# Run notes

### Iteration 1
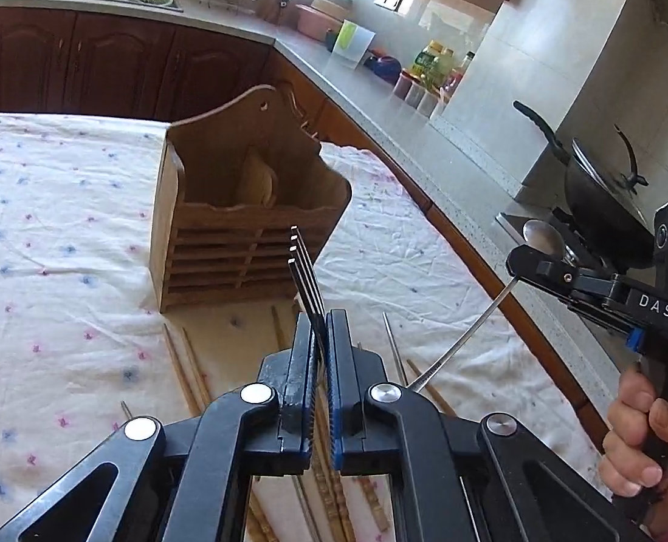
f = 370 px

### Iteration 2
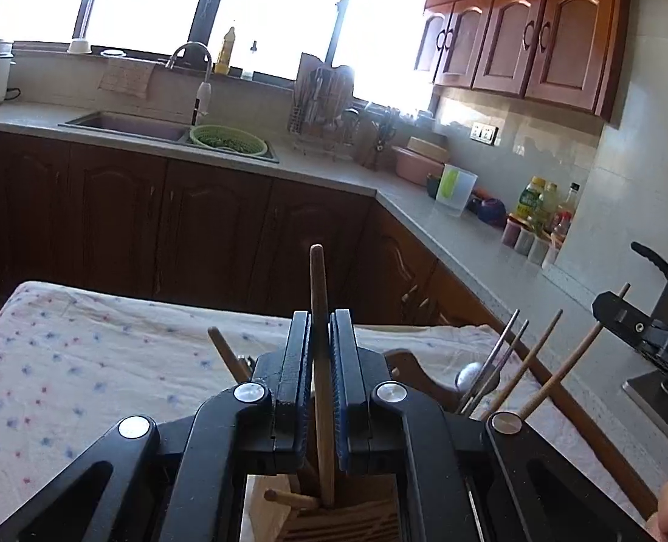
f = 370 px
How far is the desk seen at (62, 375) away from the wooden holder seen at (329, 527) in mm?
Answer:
roughly 305 mm
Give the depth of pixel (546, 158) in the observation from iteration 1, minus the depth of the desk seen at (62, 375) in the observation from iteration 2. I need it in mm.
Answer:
468 mm
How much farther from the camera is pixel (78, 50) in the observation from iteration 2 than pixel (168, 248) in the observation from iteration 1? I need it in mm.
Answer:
970 mm
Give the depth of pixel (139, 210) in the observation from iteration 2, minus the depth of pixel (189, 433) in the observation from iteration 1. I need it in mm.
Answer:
1038 mm
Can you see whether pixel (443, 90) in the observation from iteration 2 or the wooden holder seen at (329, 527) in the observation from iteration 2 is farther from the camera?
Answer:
pixel (443, 90) in the observation from iteration 2
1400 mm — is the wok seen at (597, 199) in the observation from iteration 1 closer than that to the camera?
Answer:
yes
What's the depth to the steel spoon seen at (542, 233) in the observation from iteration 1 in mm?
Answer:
roughly 217 mm
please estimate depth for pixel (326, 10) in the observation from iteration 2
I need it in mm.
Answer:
roughly 1562 mm
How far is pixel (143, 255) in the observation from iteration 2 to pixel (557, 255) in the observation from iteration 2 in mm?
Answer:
roughly 1314 mm
